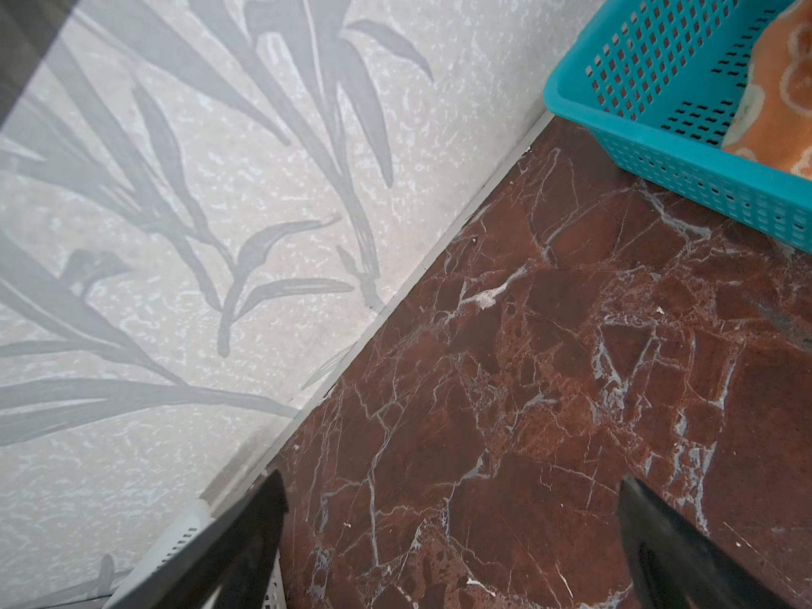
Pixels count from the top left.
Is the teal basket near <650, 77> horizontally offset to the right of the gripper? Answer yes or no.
yes
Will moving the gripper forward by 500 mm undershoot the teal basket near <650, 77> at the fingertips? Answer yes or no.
no
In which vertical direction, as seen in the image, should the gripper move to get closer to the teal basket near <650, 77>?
up
